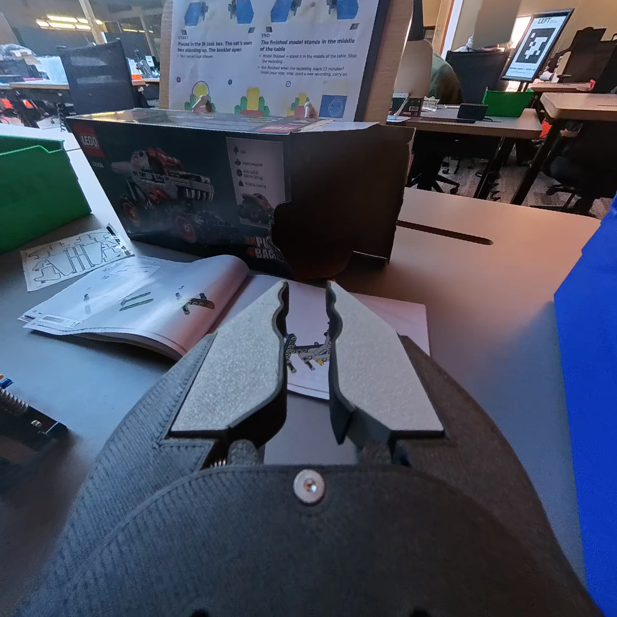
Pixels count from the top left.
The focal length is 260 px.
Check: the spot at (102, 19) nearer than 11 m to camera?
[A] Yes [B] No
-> A
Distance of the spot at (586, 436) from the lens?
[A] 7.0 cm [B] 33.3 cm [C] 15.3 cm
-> C
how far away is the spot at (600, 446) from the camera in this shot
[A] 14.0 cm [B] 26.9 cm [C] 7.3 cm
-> A
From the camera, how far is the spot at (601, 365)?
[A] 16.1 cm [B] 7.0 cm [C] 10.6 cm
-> A
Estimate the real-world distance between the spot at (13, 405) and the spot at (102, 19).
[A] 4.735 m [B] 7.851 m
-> B
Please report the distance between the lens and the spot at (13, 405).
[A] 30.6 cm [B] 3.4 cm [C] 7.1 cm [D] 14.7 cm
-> D
